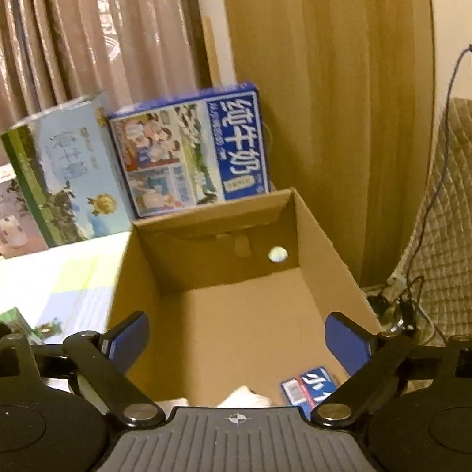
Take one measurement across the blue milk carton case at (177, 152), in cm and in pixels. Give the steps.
True size ~ 27.9 cm
Edge pixels: (121, 164), (263, 135)
Size in the image = sqrt((263 - 121)**2 + (164 - 135)**2) = 145 px
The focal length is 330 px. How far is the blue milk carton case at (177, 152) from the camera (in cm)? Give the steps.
Distance from the camera = focal length * true size / size in the image = 330 * 27.9 / 145 = 63.5 cm
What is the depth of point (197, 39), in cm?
126.0
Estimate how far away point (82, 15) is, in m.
1.111
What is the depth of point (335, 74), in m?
0.640
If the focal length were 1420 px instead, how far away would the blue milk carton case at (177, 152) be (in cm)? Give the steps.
Distance from the camera = focal length * true size / size in the image = 1420 * 27.9 / 145 = 273.2 cm
